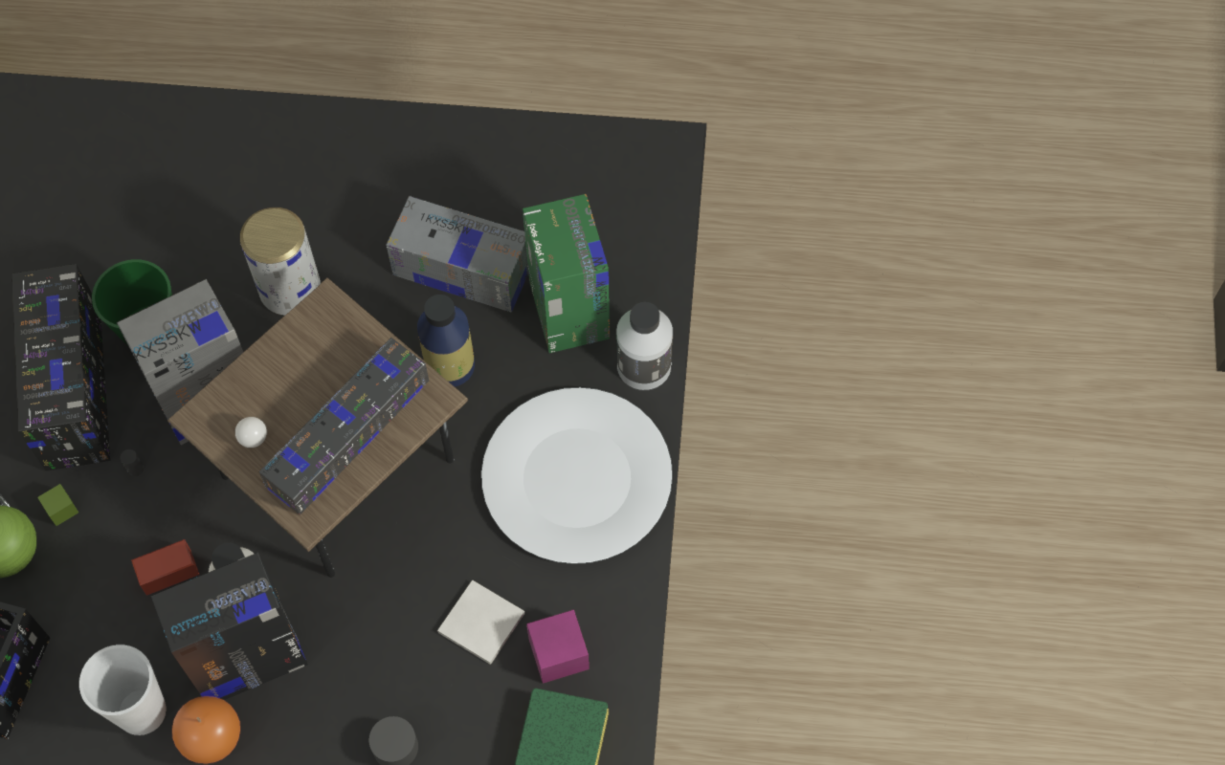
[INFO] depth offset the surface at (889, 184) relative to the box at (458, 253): 0.91 m.
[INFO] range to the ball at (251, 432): 1.83 m.
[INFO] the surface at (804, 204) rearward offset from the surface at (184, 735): 1.11 m.
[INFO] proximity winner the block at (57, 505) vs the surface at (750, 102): The block at (57, 505).
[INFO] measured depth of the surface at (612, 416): 2.01 m.
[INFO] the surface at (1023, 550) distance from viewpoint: 2.69 m.
